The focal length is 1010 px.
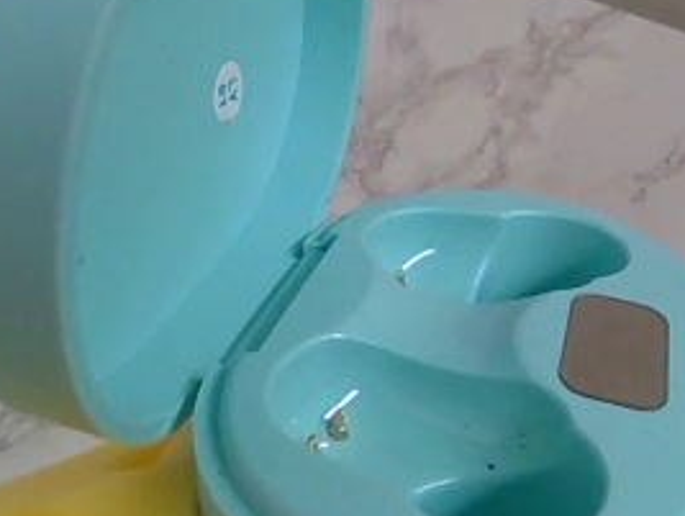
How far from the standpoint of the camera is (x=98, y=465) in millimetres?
81

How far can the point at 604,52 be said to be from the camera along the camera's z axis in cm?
71.9

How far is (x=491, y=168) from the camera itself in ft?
2.065

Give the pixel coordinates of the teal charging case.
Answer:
(460, 478)

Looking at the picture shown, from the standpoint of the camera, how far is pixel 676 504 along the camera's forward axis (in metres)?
0.064

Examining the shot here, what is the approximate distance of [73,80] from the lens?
5.8 cm

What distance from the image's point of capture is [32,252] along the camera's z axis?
6.2 centimetres

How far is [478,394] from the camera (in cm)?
7.5

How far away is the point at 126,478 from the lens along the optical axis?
3.11 inches

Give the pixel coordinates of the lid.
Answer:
[132,168]
